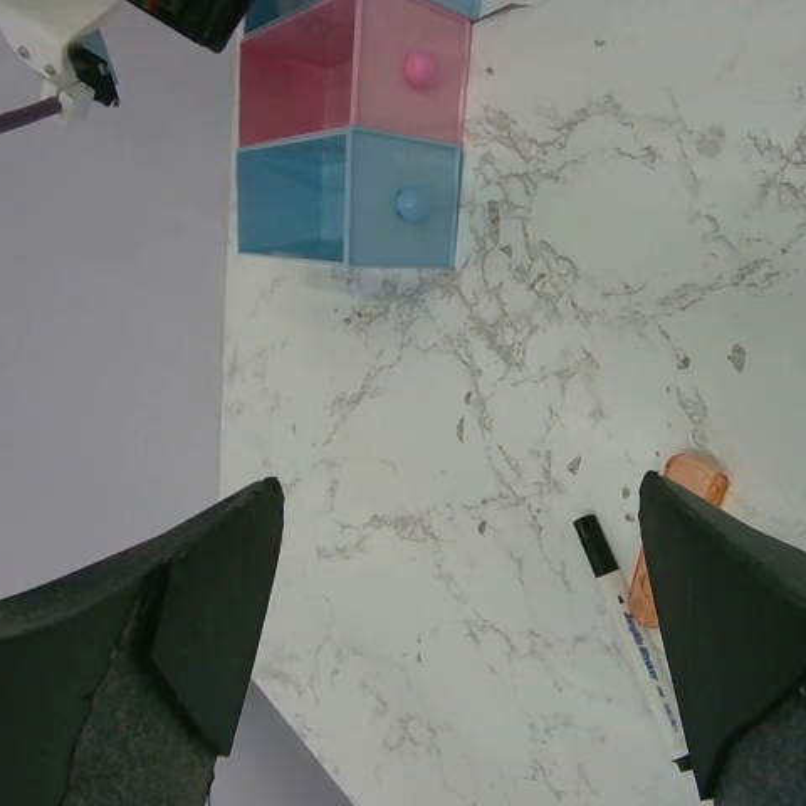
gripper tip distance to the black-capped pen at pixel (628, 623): 20.4 centimeters
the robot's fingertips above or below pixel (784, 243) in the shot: below
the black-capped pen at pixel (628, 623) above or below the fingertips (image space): below
